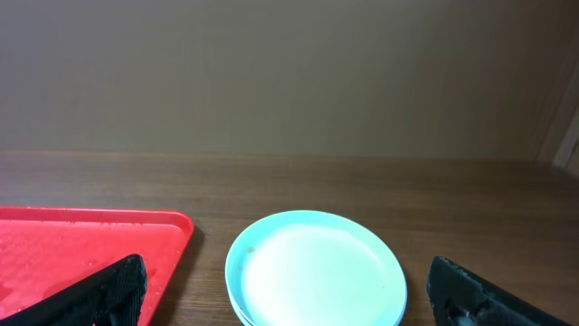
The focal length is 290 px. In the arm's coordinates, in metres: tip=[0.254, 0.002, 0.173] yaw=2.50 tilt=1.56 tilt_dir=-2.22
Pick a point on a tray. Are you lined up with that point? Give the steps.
Tray: pixel (61, 243)
Where the gripper would land, going straight down: below the picture
Gap right in the picture ≈ -0.286 m
Gap up in the picture ≈ 0.219 m
Picture right, in the arm's axes = (cos(yaw), sin(yaw)) = (cos(2.50), sin(2.50)) = (-0.801, 0.598)
Picture up, in the arm's axes = (-sin(yaw), cos(yaw)) = (-0.598, -0.801)
Move = gap right × picture right + gap up × picture up = -0.286 × (-0.801, 0.598) + 0.219 × (-0.598, -0.801) = (0.098, -0.346) m
Goal = tip + move = (0.254, 0.002) + (0.098, -0.346) = (0.352, -0.344) m
Distance to move = √(0.098² + (-0.346)²) = 0.360 m
Lined up (within 0.02 m)? 0.360 ≥ 0.02, so no
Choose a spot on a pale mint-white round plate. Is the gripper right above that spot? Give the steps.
Pale mint-white round plate: pixel (314, 274)
Where the gripper would land, going straight down: below the picture
Gap right in the picture ≈ 0.033 m
Gap up in the picture ≈ 0.170 m
Picture right, in the arm's axes = (cos(yaw), sin(yaw)) = (cos(2.50), sin(2.50)) = (-0.801, 0.598)
Picture up, in the arm's axes = (-sin(yaw), cos(yaw)) = (-0.598, -0.801)
Move = gap right × picture right + gap up × picture up = 0.033 × (-0.801, 0.598) + 0.170 × (-0.598, -0.801) = (-0.128, -0.116) m
Goal = tip + move = (0.254, 0.002) + (-0.128, -0.116) = (0.126, -0.114) m
Distance to move = √((-0.128)² + (-0.116)²) = 0.173 m
Lined up (within 0.02 m)? 0.173 ≥ 0.02, so no
